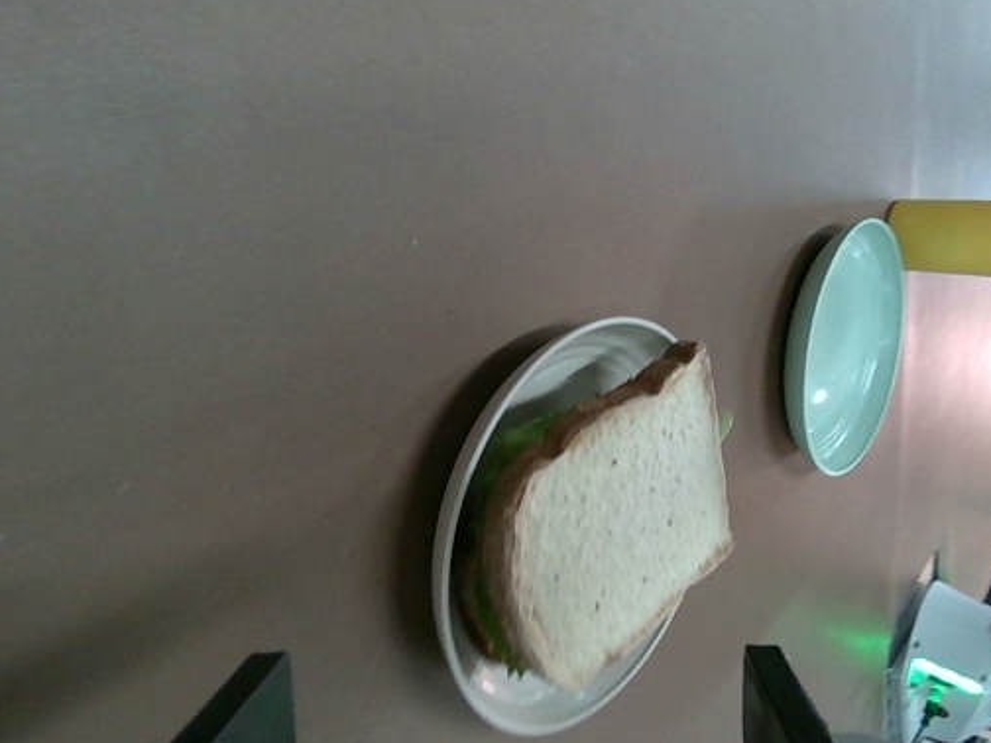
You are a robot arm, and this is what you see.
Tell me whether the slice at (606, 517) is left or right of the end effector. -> right
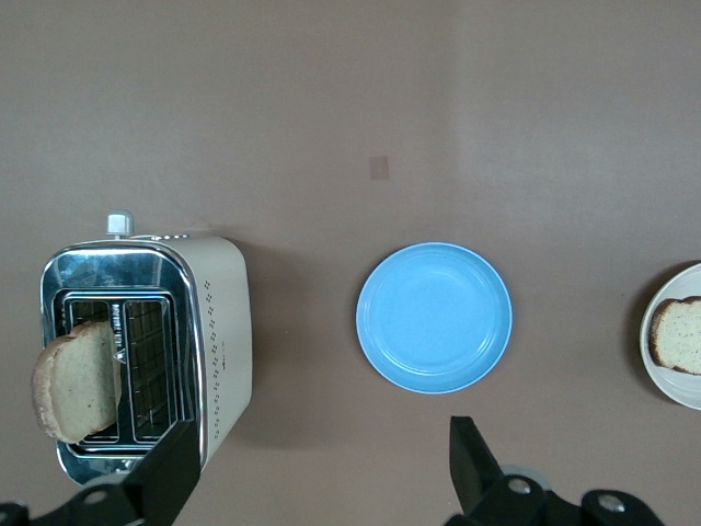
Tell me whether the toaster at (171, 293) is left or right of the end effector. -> left
